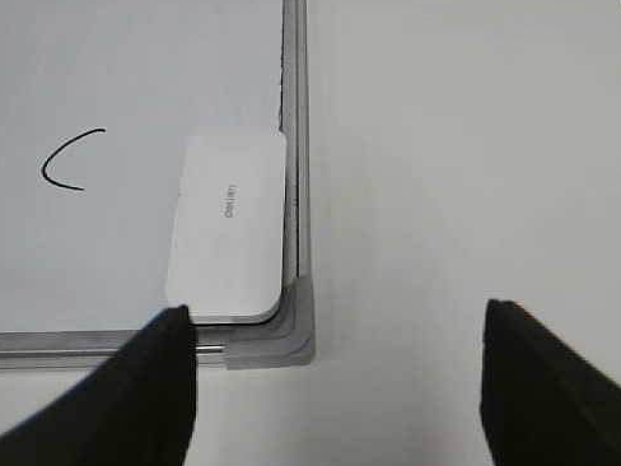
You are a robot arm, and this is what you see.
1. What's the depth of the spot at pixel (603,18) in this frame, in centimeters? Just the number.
51.6
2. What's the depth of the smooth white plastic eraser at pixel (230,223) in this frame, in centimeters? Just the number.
35.8
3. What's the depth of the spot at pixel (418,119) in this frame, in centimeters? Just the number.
45.4
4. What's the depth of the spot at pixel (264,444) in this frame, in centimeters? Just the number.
32.8
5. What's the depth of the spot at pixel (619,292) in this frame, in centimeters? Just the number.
37.2
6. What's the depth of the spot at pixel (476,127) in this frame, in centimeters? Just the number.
44.8
